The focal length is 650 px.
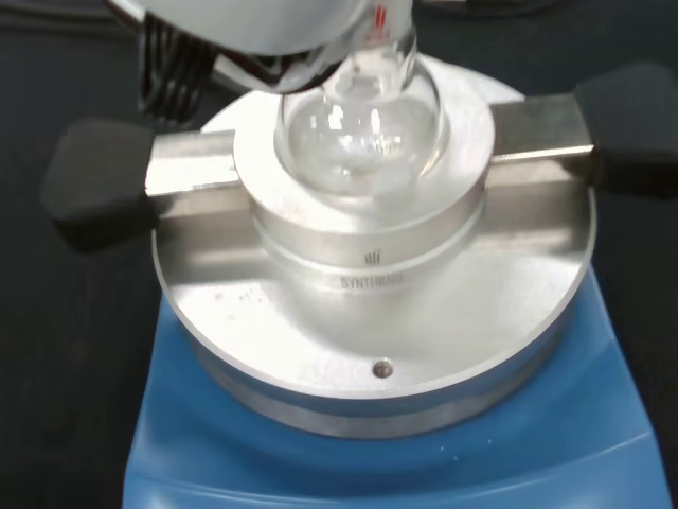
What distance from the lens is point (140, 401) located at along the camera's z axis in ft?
0.910

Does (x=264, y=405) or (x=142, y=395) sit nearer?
(x=264, y=405)

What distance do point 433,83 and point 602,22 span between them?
273 millimetres

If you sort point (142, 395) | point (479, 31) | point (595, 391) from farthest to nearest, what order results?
point (479, 31) → point (142, 395) → point (595, 391)

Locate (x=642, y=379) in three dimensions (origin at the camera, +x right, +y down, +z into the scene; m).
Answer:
(0.123, 0.051, 0.267)

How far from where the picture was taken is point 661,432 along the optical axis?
0.834ft

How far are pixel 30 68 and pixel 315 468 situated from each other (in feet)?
1.133

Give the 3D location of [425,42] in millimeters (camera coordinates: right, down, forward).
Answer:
(52, -133, 406)

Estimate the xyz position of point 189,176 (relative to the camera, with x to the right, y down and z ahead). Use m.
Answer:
(-0.046, -0.024, 0.196)

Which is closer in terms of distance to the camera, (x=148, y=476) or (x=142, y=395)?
(x=148, y=476)

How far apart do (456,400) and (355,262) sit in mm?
50

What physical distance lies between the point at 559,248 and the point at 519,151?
0.033m

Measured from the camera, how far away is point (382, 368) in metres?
0.181

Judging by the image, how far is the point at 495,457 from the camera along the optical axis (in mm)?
195

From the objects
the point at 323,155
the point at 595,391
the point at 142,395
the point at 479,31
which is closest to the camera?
the point at 323,155

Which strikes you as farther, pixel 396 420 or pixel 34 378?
pixel 34 378

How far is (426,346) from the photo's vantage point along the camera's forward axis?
0.602ft

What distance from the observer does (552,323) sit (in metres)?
0.187

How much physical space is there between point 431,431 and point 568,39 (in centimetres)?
29.3

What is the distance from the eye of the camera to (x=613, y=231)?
31.1 centimetres

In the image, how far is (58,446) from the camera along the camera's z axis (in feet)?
0.881

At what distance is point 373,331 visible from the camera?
18.7 cm
